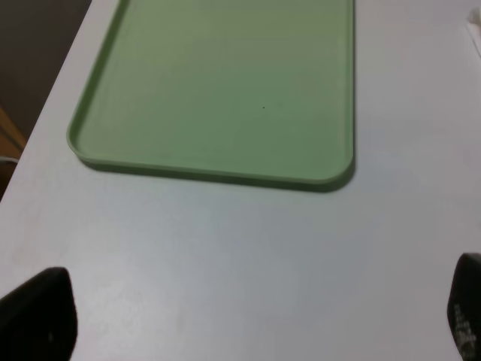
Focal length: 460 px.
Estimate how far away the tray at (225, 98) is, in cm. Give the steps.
Actual size: about 26.9 cm
Edge pixels: (83, 94), (354, 95)
Size in the image = sqrt((354 - 83)^2 + (95 - 94)^2) = 271 px
Distance = focal length * actual size / size in the image = 460 * 26.9 / 271 = 45.7 cm
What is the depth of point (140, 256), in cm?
37.5
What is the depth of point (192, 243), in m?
0.380
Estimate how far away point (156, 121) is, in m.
0.444
